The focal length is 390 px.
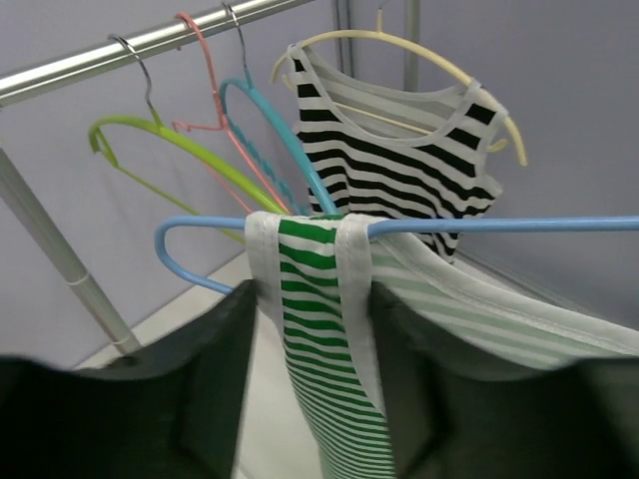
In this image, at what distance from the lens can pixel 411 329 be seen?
98mm

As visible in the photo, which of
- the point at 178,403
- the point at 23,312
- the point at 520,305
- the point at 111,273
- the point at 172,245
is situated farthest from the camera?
the point at 172,245

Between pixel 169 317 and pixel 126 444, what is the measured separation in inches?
30.43

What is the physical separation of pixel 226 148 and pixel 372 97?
304 millimetres

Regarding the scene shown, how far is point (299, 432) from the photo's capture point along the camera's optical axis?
1.895 ft

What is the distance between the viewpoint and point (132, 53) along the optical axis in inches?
12.14

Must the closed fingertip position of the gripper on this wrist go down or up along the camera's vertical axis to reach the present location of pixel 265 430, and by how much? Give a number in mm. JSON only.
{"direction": "down", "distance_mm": 265}

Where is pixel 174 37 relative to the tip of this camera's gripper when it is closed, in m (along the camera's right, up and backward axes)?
(-0.122, 0.193, -0.175)

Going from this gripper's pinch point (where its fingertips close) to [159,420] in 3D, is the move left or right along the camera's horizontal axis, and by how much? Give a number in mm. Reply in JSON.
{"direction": "left", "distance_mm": 23}

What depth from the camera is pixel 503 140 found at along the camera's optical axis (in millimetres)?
464

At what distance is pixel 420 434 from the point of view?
0.081 m

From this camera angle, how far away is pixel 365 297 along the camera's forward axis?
0.138m

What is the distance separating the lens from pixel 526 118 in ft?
2.018

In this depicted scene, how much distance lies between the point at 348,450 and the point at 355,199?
1.761 ft

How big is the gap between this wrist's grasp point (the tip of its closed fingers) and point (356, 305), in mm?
18

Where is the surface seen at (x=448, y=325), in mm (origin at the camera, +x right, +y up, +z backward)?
(48, -31, -147)

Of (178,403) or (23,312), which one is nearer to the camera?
(178,403)

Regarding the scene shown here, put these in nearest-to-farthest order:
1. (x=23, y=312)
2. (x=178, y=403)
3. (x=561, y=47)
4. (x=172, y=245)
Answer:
1. (x=178, y=403)
2. (x=561, y=47)
3. (x=23, y=312)
4. (x=172, y=245)

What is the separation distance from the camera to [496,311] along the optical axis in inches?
5.70

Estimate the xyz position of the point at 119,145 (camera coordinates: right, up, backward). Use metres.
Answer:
(-0.306, 0.149, -0.587)

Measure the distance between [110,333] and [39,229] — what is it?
0.473 ft

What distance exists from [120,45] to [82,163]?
0.324 metres

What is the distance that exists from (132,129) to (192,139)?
10.3 centimetres

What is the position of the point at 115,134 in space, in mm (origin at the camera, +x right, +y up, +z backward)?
(-307, 163, -576)

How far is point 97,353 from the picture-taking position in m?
0.726

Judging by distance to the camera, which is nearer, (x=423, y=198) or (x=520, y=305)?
(x=520, y=305)

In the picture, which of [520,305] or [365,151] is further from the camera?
[365,151]
